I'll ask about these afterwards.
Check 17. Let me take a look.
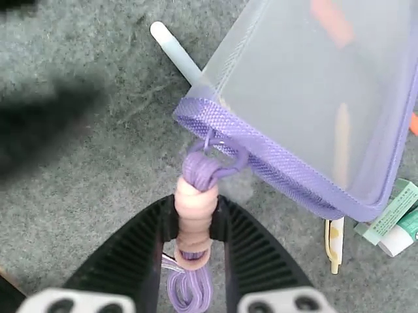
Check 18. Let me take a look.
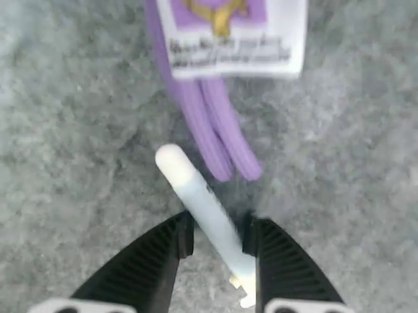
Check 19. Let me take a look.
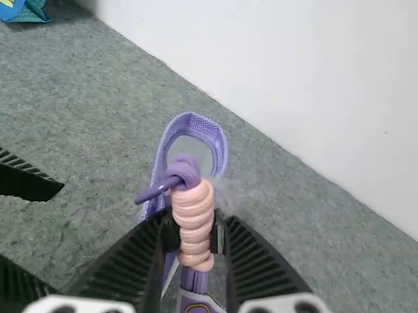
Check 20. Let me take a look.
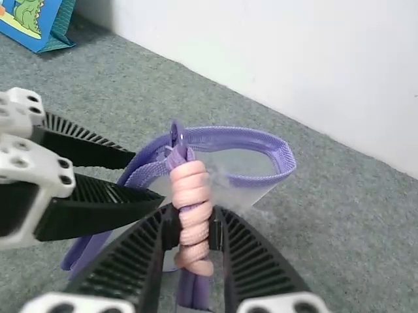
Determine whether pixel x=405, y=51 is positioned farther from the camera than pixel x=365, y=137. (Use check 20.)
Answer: No.
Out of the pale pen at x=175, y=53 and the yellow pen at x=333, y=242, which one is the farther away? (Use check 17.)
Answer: It would be the yellow pen.
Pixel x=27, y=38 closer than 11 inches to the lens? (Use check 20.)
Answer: No.
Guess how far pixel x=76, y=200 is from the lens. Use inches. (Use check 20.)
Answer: That's 5.1 inches.
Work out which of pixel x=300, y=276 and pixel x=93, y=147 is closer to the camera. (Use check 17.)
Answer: Pixel x=300, y=276.
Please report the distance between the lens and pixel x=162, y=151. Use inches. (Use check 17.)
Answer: The depth is 9.1 inches.
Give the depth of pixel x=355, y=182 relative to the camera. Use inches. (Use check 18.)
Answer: 4.9 inches, roughly.
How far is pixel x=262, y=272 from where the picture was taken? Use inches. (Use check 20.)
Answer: Depth: 3.5 inches.
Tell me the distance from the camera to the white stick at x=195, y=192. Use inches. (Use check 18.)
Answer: The white stick at x=195, y=192 sits about 4.7 inches away.
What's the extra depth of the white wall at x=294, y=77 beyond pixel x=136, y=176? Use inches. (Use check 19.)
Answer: I'd say 2.7 inches.
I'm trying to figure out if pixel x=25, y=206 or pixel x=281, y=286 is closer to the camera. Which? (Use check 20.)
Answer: Pixel x=281, y=286 is closer.
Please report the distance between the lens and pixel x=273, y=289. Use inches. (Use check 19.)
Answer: Estimated at 3.2 inches.
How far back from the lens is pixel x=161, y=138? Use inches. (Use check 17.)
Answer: 9.1 inches or so.
